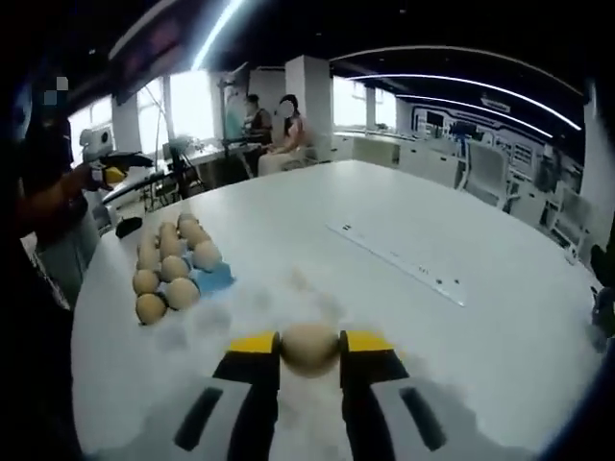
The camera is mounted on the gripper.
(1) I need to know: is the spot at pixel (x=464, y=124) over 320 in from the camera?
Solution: No
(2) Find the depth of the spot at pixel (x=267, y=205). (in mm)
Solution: 501 mm
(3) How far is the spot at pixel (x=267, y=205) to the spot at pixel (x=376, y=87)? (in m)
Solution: 6.921 m
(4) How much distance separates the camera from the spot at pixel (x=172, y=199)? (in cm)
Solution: 184.9 cm
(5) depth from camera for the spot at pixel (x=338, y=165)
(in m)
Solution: 0.873 m
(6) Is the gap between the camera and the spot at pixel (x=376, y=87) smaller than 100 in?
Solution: No
